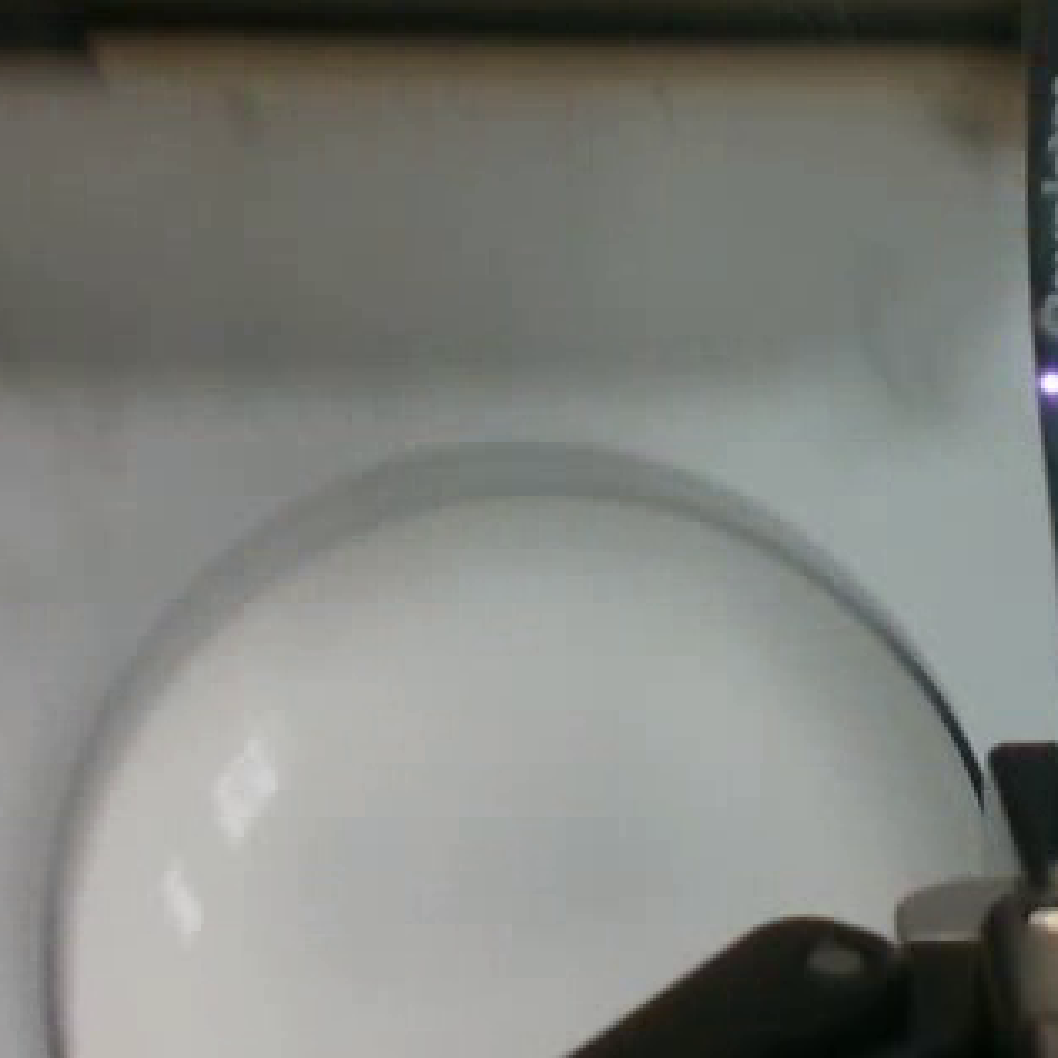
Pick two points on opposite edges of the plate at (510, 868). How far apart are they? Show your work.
Physical span ≈ 17.4 cm
Edges: (50, 1026), (843, 578)
Span in the image = √((843 − 50)² + (1026 − 578)²) = 911 px
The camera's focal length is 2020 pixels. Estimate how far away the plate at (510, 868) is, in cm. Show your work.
Distance = focal length × physical span / span in the image = 2020 × 17.4 / 911 = 38.6 cm
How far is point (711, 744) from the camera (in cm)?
40.6
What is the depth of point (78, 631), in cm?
41.1
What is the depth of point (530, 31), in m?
0.413
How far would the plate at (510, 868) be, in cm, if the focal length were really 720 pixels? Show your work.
Distance = focal length × physical span / span in the image = 720 × 17.4 / 911 = 13.8 cm
